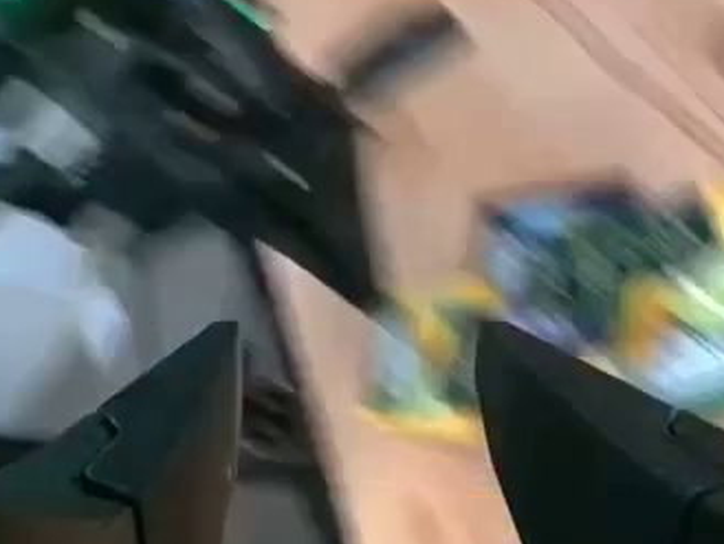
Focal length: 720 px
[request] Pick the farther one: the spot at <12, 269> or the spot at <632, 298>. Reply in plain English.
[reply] Depth comparison of the spot at <12, 269> and the spot at <632, 298>: the farther is the spot at <12, 269>.
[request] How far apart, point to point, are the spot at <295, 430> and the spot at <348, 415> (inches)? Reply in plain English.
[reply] Measured in 3D, the distance from the spot at <295, 430> to the spot at <348, 415> is 1.1in.
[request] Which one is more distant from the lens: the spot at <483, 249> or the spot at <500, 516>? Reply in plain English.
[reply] Of the spot at <483, 249> and the spot at <500, 516>, the one with the larger depth is the spot at <483, 249>.
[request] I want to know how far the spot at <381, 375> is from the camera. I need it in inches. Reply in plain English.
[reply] In camera coordinates, the spot at <381, 375> has a depth of 14.1in.
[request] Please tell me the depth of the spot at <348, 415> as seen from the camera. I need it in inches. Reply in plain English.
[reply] The depth of the spot at <348, 415> is 14.6in.
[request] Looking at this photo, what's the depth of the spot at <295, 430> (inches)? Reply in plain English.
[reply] The spot at <295, 430> appears at a camera distance of 14.3in.
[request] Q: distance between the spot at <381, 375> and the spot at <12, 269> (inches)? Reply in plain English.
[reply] The distance from the spot at <381, 375> to the spot at <12, 269> is 62.1in.
